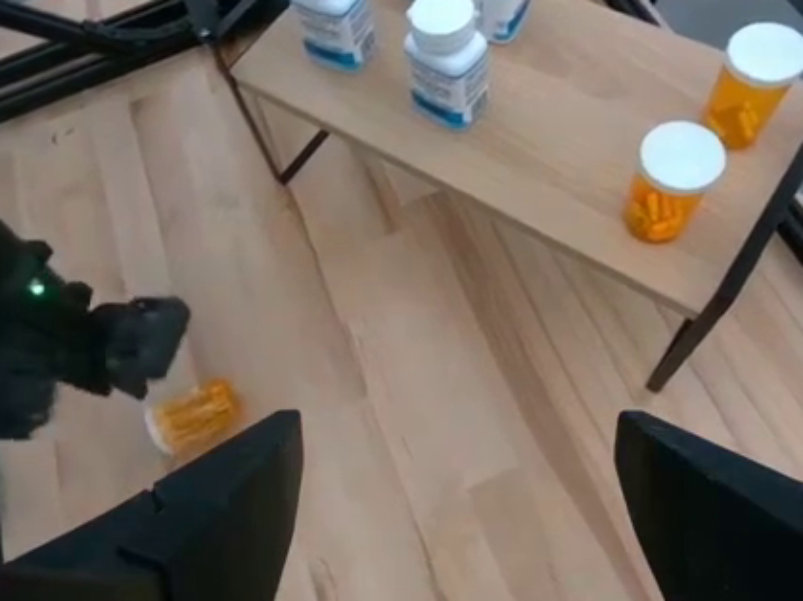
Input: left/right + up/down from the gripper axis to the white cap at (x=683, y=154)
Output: Right 14.0 centimetres / up 2.5 centimetres
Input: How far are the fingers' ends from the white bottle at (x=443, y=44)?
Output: 33.0 centimetres
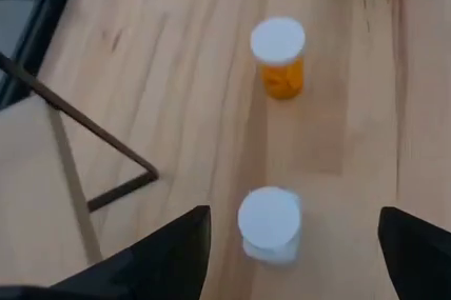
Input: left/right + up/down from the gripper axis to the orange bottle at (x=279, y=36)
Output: Left 0.4 centimetres / up 6.0 centimetres
